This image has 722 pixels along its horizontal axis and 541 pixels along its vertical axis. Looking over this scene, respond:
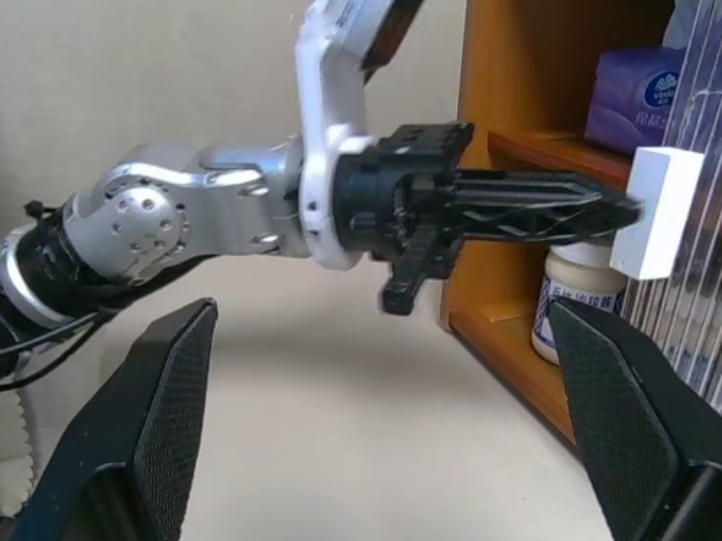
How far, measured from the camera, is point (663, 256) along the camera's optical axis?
0.23 m

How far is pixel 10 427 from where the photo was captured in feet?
3.27

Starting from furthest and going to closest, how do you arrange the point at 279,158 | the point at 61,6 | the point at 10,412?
the point at 10,412 → the point at 61,6 → the point at 279,158

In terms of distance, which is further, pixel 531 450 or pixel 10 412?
pixel 10 412

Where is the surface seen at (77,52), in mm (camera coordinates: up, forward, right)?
(318, 813, -413)

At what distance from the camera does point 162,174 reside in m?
0.26

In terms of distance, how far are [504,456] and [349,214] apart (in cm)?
18.9

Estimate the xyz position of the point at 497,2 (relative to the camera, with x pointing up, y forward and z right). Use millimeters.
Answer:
(163, 352, 83)

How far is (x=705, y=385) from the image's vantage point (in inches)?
9.62

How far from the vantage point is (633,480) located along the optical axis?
0.08 metres

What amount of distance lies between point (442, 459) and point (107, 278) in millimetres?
212

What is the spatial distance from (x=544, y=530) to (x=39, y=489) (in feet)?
0.92

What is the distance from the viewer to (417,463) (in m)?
0.33

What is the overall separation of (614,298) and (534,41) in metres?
0.17

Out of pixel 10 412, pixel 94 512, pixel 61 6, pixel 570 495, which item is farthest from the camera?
pixel 10 412

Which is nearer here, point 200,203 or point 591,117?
point 200,203

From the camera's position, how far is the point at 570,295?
1.120 feet

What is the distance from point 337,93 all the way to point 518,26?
0.19 m

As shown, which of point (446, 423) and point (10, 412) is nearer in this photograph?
point (446, 423)

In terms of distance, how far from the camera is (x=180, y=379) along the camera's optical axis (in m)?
0.09

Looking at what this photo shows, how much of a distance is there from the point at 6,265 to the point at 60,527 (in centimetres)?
27.8

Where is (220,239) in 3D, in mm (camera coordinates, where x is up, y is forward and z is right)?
(15, 268, -67)

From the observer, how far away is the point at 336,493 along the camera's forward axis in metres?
0.31
